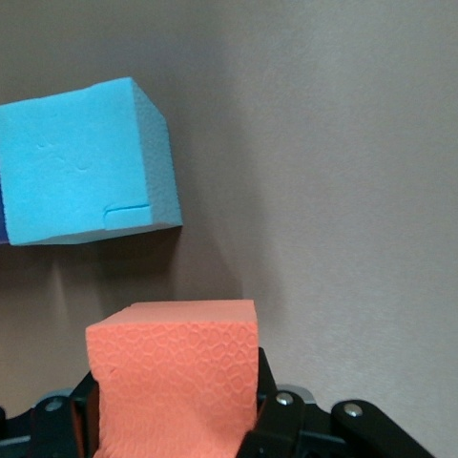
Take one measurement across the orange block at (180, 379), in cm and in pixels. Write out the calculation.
Real span: about 5.6 cm
Edge pixels: (95, 379), (257, 379)
Apparent span = 257 - 95 = 162 px
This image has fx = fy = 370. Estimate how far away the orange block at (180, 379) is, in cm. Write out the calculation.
Distance from the camera = focal length * real span / apparent span = 370 * 5.6 / 162 = 12.8 cm
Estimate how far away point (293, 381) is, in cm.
19.2
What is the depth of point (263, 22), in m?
0.198
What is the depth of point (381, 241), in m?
0.189
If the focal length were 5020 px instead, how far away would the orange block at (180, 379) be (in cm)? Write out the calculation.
Distance from the camera = focal length * real span / apparent span = 5020 * 5.6 / 162 = 173.5 cm
